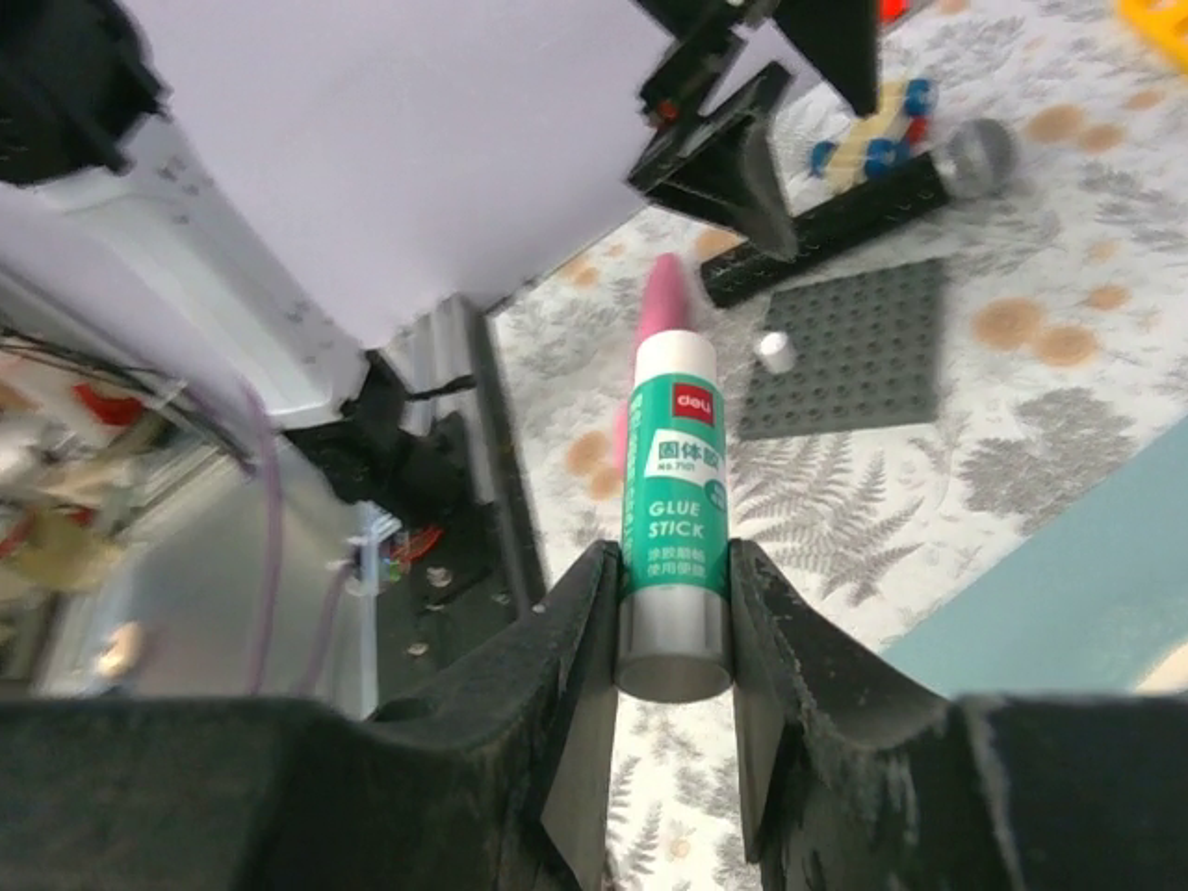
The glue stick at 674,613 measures 18 mm across.
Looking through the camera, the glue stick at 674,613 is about 126 mm away.
